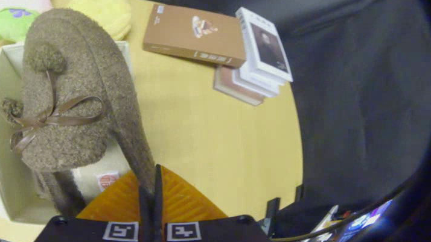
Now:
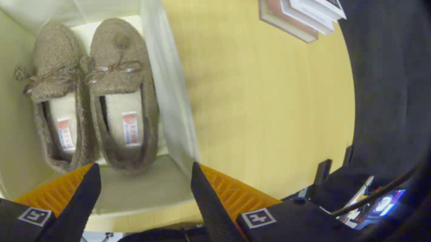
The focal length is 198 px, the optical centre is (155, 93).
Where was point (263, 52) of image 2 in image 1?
[212, 116]
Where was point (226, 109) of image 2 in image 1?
[177, 162]
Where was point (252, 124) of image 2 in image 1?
[199, 174]
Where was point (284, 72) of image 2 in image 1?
[229, 132]
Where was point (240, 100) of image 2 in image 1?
[190, 155]
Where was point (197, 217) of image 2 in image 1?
out of view
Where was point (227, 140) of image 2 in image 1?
hidden
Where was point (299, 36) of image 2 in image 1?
[247, 100]
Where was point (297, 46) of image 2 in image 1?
[245, 109]
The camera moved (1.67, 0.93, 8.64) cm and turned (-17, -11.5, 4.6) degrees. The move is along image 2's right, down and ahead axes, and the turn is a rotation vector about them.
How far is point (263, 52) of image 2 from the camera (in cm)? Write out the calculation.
Match in image 1: (212, 116)
Lens distortion: too large to triangulate
Estimated depth ≈ 35.5 cm
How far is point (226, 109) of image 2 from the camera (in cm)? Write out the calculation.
Match in image 1: (177, 162)
Lens distortion: too large to triangulate
Estimated depth ≈ 33.4 cm
